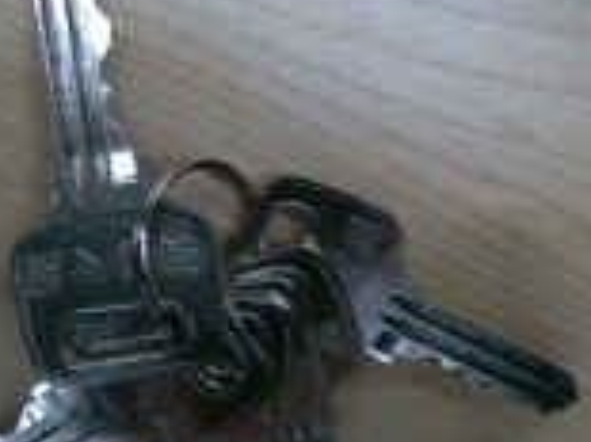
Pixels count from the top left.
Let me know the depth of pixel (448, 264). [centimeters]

11 centimeters

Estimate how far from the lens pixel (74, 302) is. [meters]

0.09 meters

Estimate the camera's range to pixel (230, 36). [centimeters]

10 centimeters

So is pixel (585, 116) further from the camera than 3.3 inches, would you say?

yep

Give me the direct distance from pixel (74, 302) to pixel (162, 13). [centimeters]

4 centimeters

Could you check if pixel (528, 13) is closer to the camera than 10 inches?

yep

